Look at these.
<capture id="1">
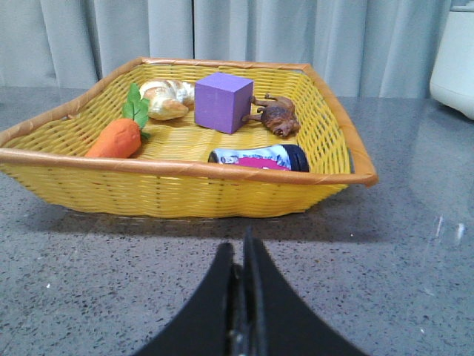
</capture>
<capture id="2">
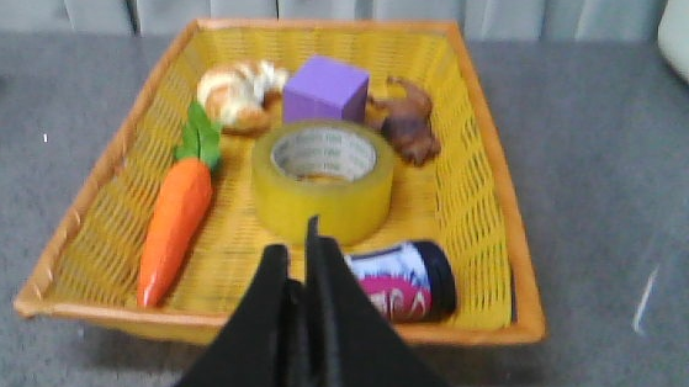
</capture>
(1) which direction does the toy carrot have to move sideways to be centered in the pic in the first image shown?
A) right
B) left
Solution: A) right
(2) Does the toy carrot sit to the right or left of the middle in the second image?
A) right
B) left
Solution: B) left
